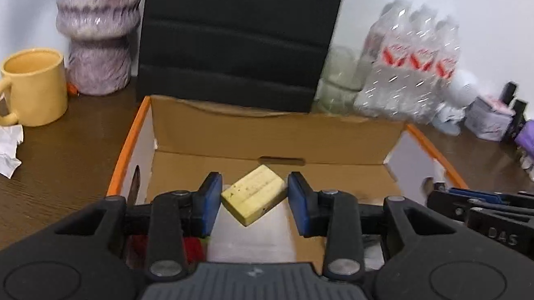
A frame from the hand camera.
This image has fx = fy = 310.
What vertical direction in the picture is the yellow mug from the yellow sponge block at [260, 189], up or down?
up

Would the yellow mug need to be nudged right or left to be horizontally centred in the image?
right

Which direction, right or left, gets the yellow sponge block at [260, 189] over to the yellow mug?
left

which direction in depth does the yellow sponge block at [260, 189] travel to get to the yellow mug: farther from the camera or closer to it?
farther

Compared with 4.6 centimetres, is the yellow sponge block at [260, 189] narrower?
yep

